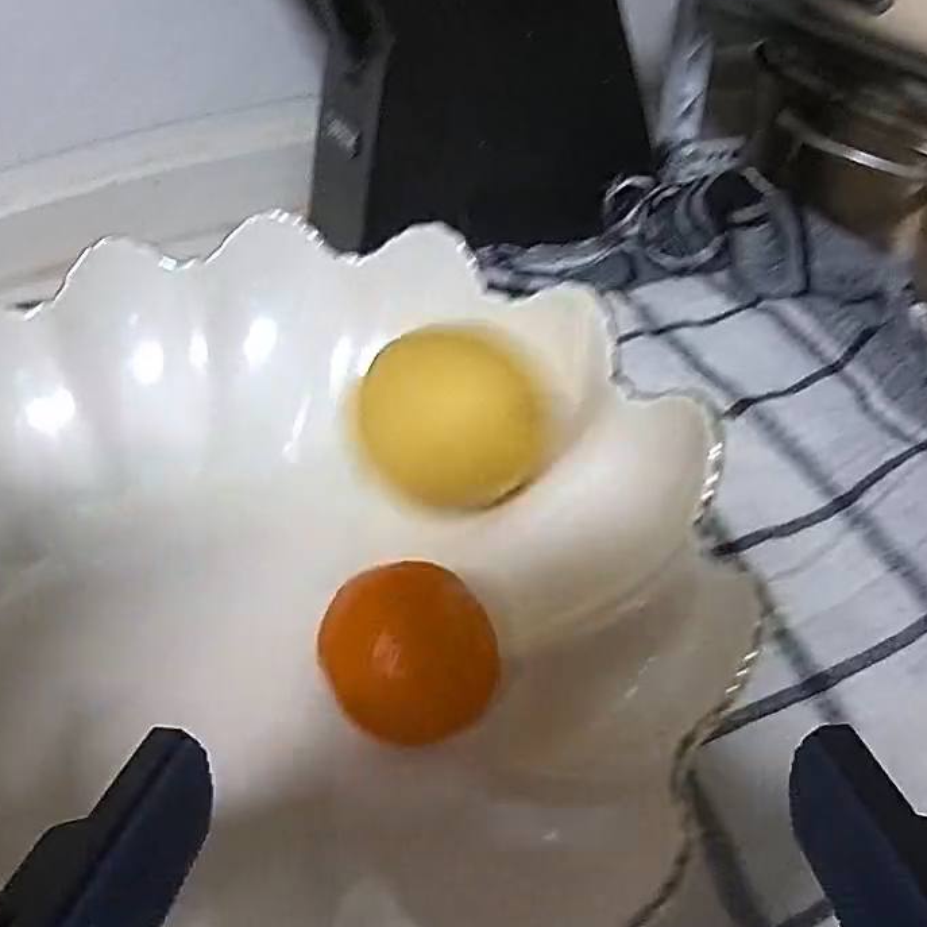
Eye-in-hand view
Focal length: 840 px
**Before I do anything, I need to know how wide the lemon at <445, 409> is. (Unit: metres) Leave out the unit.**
0.06

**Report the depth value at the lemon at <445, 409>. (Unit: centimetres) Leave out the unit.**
24

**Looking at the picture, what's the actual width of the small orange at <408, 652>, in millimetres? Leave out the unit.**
44

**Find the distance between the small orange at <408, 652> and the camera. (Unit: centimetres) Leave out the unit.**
19

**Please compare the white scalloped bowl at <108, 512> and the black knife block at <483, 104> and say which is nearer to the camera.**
white scalloped bowl

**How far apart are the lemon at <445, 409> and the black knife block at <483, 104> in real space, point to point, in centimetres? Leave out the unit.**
17

